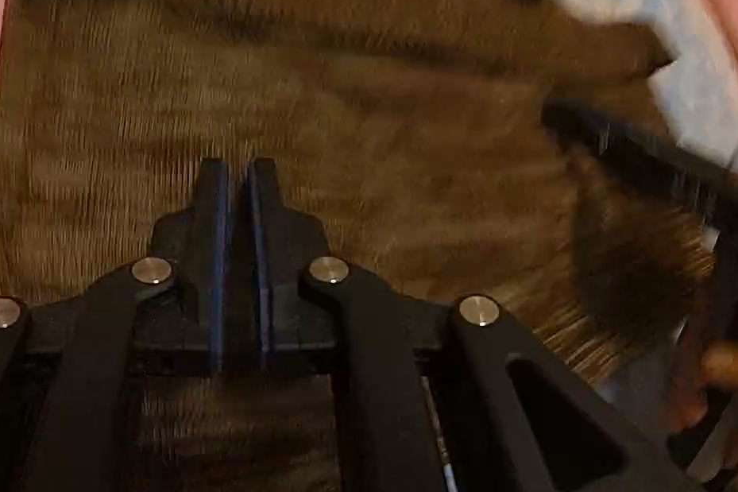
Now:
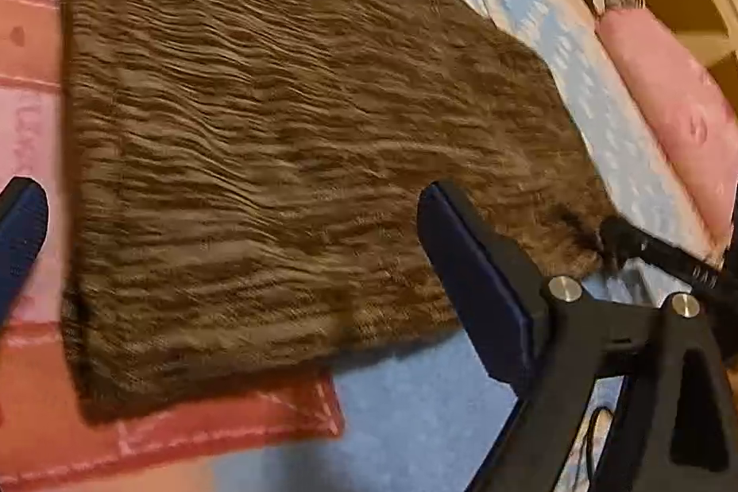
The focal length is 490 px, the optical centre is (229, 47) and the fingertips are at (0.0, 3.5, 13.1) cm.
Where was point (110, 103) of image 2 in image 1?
[5, 211]
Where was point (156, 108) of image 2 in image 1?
[68, 205]
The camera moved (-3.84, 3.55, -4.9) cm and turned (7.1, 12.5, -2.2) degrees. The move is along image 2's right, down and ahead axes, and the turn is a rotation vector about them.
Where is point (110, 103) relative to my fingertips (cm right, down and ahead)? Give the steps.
Match in image 1: (5, 211)
Lens distortion: too large to triangulate
Depth by eye: about 12.9 cm
Right of the camera = (x - centre x) * depth / focal length = (110 - 229) * 12.9 / 490 = -3.1 cm
Down from the camera = (y - centre y) * depth / focal length = (103 - 47) * 12.9 / 490 = 1.5 cm
Offset = (right, down, depth) - fingertips = (-3.1, 1.5, 12.9) - (0.0, 3.5, 13.1) = (-3.1, -2.0, -0.2) cm
Would closing now pinch that exact spot? no
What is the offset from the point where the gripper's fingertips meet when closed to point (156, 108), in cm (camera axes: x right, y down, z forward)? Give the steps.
Match in image 1: (68, 205)
Lens distortion: large, but it mostly cancels out here
Corrected for the turn = (68, 205) rotated by (-7.1, -12.5, 2.2) degrees = (-83, 288)
Disparity in x = -83 - 156 = -239 px
Pixels from centre = -83 - 229 = -312 px
Depth = (focal length * move right - pixels from centre * move ahead) / disparity = (490 * (-3.84) - (-312) * (-4.9)) / (-239) = (-1881.6 - 1528.8) / (-239) = -3410.4 / (-239) = 14.3 cm
Right of the camera = (x - centre x) * depth / focal length = (156 - 229) * 14.3 / 490 = -2.1 cm
Down from the camera = (y - centre y) * depth / focal length = (108 - 47) * 14.3 / 490 = 1.8 cm
Offset = (right, down, depth) - fingertips = (-2.1, 1.8, 14.3) - (0.0, 3.5, 13.1) = (-2.1, -1.7, 1.2) cm
Would closing now pinch that exact spot? no
